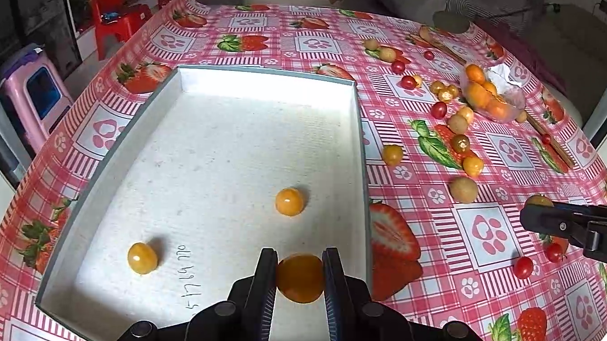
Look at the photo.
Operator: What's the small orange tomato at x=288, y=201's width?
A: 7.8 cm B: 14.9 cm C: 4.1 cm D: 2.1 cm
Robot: D: 2.1 cm
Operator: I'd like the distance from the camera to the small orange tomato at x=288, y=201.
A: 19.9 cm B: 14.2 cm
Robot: A: 19.9 cm
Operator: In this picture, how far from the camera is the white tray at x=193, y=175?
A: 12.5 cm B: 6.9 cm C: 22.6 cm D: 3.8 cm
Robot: C: 22.6 cm
